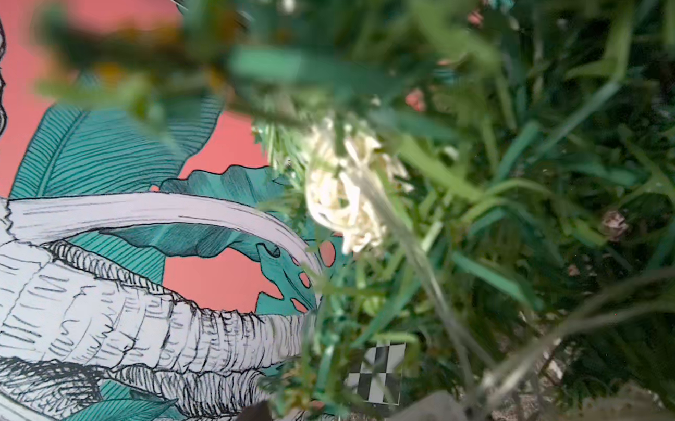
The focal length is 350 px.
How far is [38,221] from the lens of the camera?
0.491 m

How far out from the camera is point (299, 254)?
631 millimetres

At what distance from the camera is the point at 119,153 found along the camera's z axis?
0.541 m

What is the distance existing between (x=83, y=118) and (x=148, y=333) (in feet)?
0.991

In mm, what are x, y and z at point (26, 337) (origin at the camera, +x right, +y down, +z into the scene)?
(-389, 150, 469)

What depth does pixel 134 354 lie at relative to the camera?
51.1cm

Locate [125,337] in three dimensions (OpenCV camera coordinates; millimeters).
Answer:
(-293, 167, 510)

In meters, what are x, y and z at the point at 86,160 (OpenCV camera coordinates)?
(-0.353, -0.066, 0.523)

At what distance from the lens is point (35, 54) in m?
0.520

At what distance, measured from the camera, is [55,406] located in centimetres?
47.0

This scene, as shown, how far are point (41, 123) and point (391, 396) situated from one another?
608 millimetres

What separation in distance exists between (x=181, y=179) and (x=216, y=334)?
23.3 cm

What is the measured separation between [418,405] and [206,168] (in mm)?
572

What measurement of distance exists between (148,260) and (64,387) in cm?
17.4

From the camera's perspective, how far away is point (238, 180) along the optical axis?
60.7 cm

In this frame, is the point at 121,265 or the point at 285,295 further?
the point at 285,295

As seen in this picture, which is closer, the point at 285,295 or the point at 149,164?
the point at 149,164

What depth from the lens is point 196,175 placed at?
581mm

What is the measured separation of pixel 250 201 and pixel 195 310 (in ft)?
0.595

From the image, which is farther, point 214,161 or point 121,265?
point 214,161

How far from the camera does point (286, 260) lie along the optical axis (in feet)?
2.036
